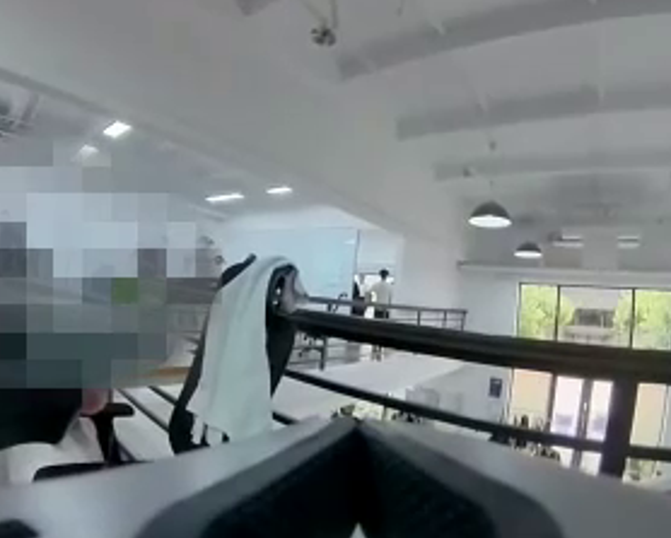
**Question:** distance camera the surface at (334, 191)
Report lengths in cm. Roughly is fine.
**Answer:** 458 centimeters

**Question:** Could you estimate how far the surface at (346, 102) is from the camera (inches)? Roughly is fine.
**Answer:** 170 inches

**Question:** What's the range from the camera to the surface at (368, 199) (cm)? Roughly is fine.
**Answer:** 494 centimeters

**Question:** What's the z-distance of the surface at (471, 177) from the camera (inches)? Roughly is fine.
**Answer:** 204 inches

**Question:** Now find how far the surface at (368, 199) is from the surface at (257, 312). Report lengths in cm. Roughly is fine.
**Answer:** 419 centimeters

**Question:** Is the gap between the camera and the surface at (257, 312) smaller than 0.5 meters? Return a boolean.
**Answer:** False

